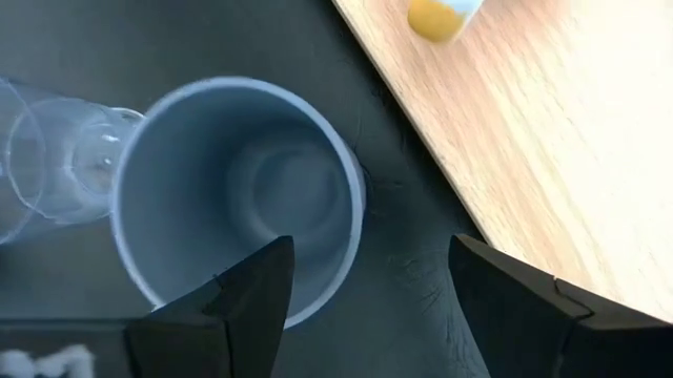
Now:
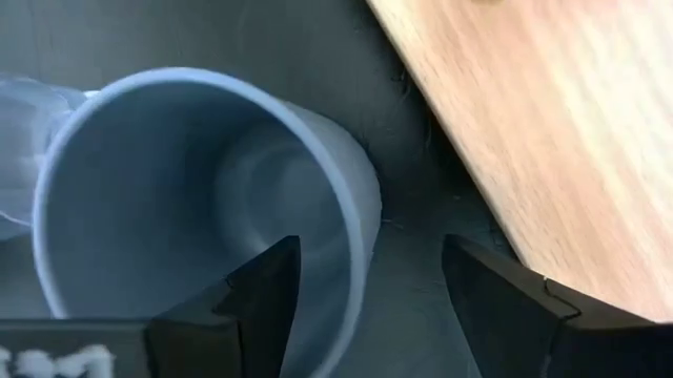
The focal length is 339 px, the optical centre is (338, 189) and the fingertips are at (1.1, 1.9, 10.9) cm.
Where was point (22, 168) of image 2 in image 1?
[56, 176]
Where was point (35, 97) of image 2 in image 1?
[73, 113]
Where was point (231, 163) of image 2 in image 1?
[242, 160]
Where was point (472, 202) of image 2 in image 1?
[441, 193]
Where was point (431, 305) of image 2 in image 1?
[409, 280]
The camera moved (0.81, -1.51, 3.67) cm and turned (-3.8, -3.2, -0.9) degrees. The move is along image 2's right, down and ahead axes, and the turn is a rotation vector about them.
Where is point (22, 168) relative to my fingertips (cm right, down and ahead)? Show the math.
Match in image 1: (56, 176)
Lens distortion: small
Corrected for the turn = (56, 176) rotated by (3.8, 3.2, 0.9) degrees = (86, 150)
Parallax in x = 86 - 22 = 64 px
Pixels from centre = 86 - 338 = -252 px
Depth = (focal length * move right - pixels from centre * move ahead) / parallax = (339 * 0.81 - (-252) * 3.67) / 64 = (274.59 - (-924.84)) / 64 = 1199.43 / 64 = 18.7 cm
Right of the camera ≈ -17.7 cm
Down from the camera ≈ -1.2 cm
From the fingertips = (right, down, depth) - fingertips = (-17.7, -1.2, 18.7) - (1.1, 1.9, 10.9) = (-18.8, -3.1, 7.8) cm
Would closing now pinch that exact spot? no
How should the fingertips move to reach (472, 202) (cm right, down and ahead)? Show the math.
Match in image 1: (441, 193)
Lens distortion: small
Corrected for the turn = (441, 193) rotated by (3.8, 3.2, 0.9) degrees = (462, 172)
Parallax in y = 172 - 202 = -30 px
Pixels from centre = 172 - 189 = -17 px
Depth = (focal length * move down - pixels from centre * move ahead) / parallax = (339 * (-1.51) - (-17) * 3.67) / (-30) = (-511.89 - (-62.39)) / (-30) = -449.5 / (-30) = 15.0 cm
Right of the camera = (x - centre x) * depth / focal length = (472 - 338) * 15.0 / 339 = 5.9 cm
Down from the camera = (y - centre y) * depth / focal length = (202 - 189) * 15.0 / 339 = 0.6 cm
From the fingertips = (right, down, depth) - fingertips = (5.9, 0.6, 15.0) - (1.1, 1.9, 10.9) = (4.8, -1.3, 4.1) cm
Would closing now pinch that exact spot? no
